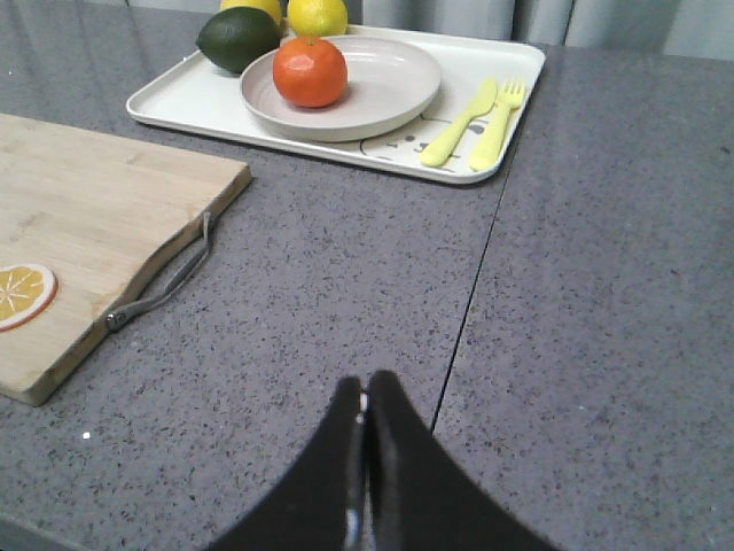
Give your best guess for how wide the orange near (310,66) is. Give it in centimetres. Round it. Digits only.
7

Is it the plate near (393,83) or the orange near (310,66) that's farther from the camera?
plate

